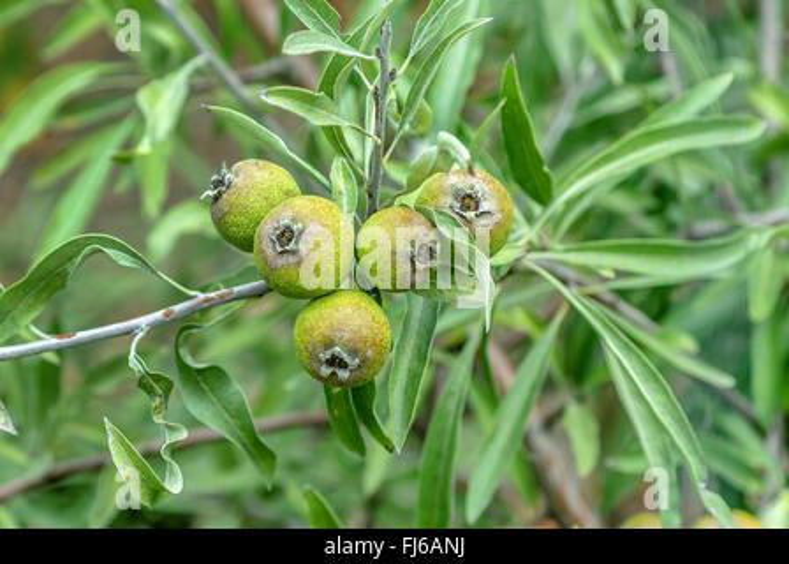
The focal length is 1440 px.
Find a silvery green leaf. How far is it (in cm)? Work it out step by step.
Pixel: (319, 44)
Opposite edges: (286, 41), (374, 57)
Span in the image = √((374 - 286)² + (57 - 41)²) = 89 px
Actual span ≈ 2.1 cm
Depth = focal length × actual span / span in the image = 1440 × 2.1 / 89 = 34.0 cm
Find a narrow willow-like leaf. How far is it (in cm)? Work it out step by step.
Pixel: (664, 254)
Opposite edges: (534, 258), (772, 238)
Span in the image = √((772 - 534)² + (258 - 238)²) = 239 px
Actual span ≈ 7.3 cm
Depth = focal length × actual span / span in the image = 1440 × 7.3 / 239 = 44.0 cm
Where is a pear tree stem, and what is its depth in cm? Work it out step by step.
Pixel: (381, 115)
Opposite edges: (372, 214), (388, 20)
Span in the image = √((388 - 372)² + (214 - 20)²) = 195 px
Actual span ≈ 4.7 cm
Depth = focal length × actual span / span in the image = 1440 × 4.7 / 195 = 34.7 cm
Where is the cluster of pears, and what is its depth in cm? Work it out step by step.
Pixel: (333, 251)
Opposite edges: (231, 244), (506, 240)
Span in the image = √((506 - 231)² + (244 - 240)²) = 275 px
Actual span ≈ 6.4 cm
Depth = focal length × actual span / span in the image = 1440 × 6.4 / 275 = 33.5 cm
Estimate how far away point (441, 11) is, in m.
0.353
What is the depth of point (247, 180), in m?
0.343
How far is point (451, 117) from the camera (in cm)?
46.5
